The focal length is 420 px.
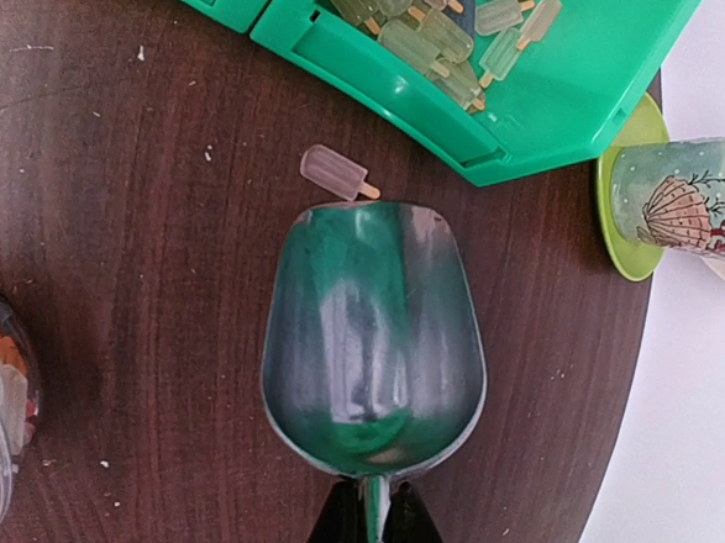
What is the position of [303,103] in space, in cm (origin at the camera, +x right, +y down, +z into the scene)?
(-2.4, -6.7, 15.8)

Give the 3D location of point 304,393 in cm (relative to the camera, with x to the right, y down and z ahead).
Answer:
(-1.4, 2.8, 9.5)

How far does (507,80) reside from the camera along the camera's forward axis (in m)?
0.178

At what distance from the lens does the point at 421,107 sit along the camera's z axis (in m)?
0.150

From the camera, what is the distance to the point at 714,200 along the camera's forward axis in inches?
7.45

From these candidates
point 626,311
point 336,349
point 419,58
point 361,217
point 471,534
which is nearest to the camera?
point 336,349

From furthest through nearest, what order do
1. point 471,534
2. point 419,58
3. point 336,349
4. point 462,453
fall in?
point 471,534
point 462,453
point 419,58
point 336,349

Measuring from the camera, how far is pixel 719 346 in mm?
285

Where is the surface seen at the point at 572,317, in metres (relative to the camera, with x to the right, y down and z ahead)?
(0.146, 0.032, 0.266)

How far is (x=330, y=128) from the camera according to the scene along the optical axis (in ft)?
0.540

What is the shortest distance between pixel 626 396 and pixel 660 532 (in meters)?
0.166

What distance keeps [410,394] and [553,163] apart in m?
0.111

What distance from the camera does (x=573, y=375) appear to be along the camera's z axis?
280 millimetres

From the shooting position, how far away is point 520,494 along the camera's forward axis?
10.81 inches

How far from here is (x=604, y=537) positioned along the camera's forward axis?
0.355 meters

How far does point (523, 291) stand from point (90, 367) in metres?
0.223

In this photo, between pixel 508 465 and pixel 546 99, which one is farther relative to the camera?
pixel 508 465

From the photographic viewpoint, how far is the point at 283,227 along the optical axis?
16.2 cm

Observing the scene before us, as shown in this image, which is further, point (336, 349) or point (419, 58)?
point (419, 58)

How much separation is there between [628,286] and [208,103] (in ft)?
1.102

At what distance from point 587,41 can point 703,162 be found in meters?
0.132

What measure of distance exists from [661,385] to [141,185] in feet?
1.461

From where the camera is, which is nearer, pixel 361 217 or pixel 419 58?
pixel 361 217
